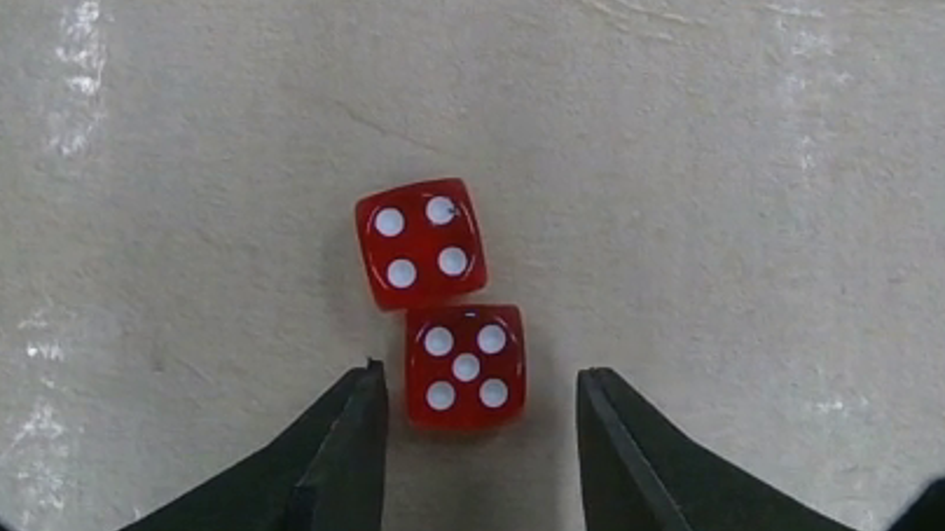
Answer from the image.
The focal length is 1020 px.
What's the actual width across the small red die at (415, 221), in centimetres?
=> ~1.7 cm.
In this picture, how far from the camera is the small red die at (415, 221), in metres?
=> ~0.148 m.
